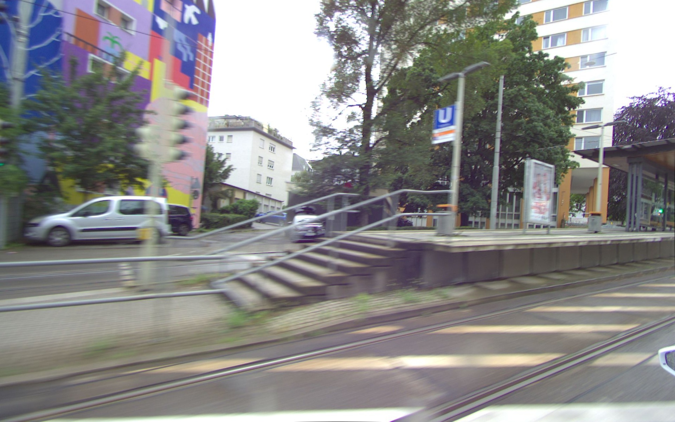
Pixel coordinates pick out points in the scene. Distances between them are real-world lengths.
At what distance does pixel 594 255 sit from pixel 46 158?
62.4ft

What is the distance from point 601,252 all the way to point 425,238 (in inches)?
301

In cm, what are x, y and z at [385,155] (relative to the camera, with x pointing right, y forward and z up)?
(221, 1685, 270)

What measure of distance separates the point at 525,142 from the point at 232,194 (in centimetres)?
2570

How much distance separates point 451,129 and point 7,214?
14080mm

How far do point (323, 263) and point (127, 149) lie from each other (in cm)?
1263

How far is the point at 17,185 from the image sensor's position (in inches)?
471

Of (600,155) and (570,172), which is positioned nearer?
(600,155)

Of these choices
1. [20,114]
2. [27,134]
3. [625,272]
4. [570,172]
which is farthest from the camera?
[570,172]

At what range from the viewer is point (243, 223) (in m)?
27.9

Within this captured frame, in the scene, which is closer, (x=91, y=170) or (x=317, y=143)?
(x=91, y=170)

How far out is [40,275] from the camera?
260 inches

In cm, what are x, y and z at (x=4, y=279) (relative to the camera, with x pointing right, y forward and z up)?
(-609, 629, -115)

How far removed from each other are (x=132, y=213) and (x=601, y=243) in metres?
15.7

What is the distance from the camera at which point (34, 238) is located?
11579 millimetres

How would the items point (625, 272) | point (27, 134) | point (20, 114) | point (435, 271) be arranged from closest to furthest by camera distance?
1. point (435, 271)
2. point (625, 272)
3. point (20, 114)
4. point (27, 134)

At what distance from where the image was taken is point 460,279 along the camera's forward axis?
21.7 feet

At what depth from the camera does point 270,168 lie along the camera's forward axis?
57.0 m

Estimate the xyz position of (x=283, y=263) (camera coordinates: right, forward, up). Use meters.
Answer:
(-1.06, 6.49, -0.90)

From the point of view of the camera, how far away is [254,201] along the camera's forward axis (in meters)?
29.6

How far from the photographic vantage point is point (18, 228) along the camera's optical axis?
13007 mm

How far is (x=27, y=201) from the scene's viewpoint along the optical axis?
44.3ft

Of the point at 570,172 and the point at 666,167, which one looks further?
the point at 570,172
